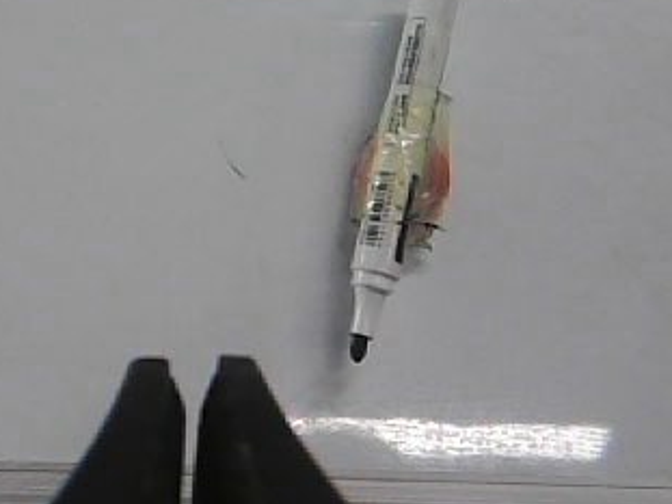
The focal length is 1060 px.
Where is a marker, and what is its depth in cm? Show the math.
Position in the image: (415, 100)
Edge pixels: (375, 147), (428, 157)
Size in pixels = sqrt((428 - 375)^2 + (157 - 147)^2) = 54 px
Actual size: about 1.7 cm
Distance = focal length * actual size / size in pixels = 1060 * 1.7 / 54 = 33.4 cm
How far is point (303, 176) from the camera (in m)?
0.348
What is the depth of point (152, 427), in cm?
9.6
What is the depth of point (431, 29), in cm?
34.5
